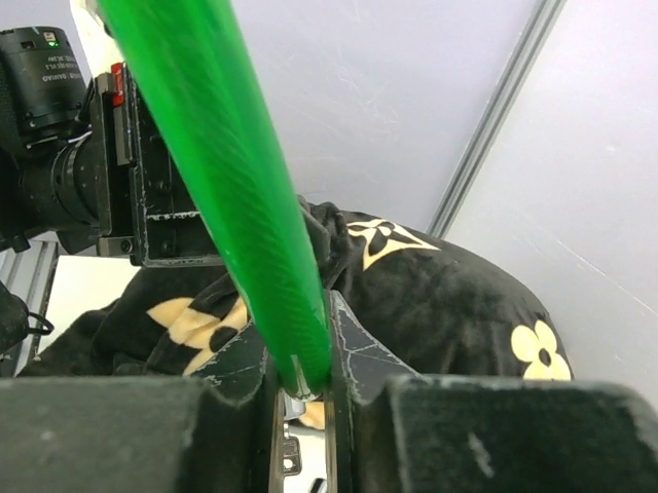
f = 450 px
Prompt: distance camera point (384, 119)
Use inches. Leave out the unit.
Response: 31.1

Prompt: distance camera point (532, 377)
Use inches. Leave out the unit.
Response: 21.8

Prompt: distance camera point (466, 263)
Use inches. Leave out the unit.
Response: 23.9

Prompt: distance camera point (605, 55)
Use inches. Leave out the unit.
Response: 26.9

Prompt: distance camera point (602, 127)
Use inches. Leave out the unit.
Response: 26.8

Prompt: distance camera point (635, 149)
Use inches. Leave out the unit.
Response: 25.1

